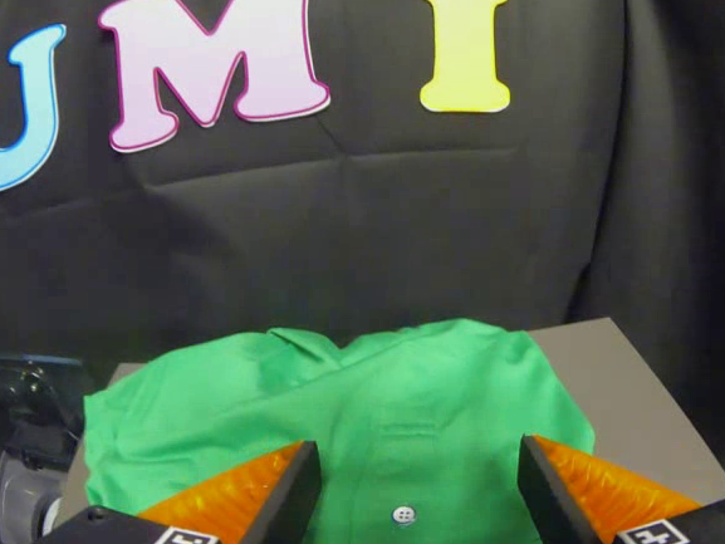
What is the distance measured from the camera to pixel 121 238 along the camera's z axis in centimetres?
61.0

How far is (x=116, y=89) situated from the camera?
1.619 ft

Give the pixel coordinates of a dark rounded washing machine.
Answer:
(14, 435)

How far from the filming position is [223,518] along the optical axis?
0.089 metres

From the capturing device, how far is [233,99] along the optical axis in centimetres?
54.4

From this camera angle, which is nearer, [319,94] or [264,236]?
[319,94]

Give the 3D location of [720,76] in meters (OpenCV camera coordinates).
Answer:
(0.561, -0.378, 0.397)

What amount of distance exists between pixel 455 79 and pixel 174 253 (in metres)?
0.555

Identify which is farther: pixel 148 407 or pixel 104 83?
pixel 104 83

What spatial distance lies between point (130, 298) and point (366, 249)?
441 millimetres

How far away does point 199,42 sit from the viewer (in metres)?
0.487

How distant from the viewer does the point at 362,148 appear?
61.2 cm

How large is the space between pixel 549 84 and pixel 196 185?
23.72 inches

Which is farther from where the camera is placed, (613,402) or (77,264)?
(77,264)

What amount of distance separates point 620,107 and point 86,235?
0.970 m

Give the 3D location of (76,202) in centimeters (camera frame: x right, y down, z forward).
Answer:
(-49.0, -13.1, 56.3)

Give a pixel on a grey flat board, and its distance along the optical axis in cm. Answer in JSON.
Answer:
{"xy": [623, 397], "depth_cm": 18.8}

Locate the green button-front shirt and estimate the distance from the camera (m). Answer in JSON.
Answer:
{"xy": [410, 422], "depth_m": 0.176}

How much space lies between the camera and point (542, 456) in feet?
0.384

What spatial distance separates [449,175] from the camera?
64.4 cm
